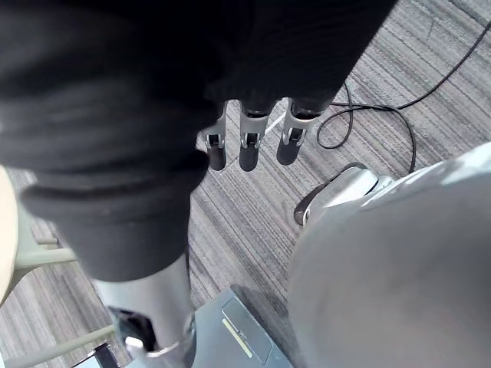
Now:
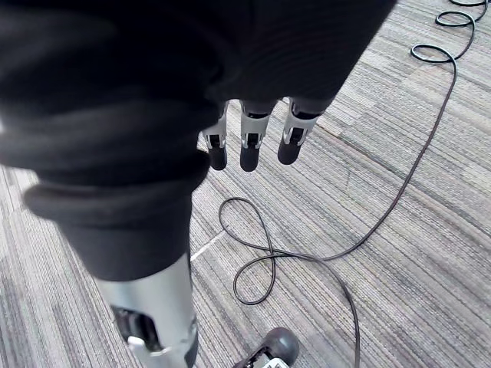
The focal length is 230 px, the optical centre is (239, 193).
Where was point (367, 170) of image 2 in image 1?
[451, 19]
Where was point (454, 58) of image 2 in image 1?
out of view
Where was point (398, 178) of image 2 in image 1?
[479, 26]
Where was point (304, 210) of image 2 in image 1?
[385, 66]
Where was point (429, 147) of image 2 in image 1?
out of view
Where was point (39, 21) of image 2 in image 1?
on the gripper
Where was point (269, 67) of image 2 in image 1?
on the gripper
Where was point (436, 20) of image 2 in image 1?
out of view
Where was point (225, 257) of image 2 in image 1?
hidden
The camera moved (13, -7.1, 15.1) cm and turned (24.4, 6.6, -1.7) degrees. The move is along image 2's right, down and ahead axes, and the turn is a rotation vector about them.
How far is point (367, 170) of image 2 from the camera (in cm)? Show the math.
Same point in image 1: (451, 19)
Lens distortion: too large to triangulate
Depth ≈ 49.0 cm
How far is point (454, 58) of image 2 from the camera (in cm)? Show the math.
Same point in image 1: out of view, so can't triangulate
Depth ≈ 56.9 cm
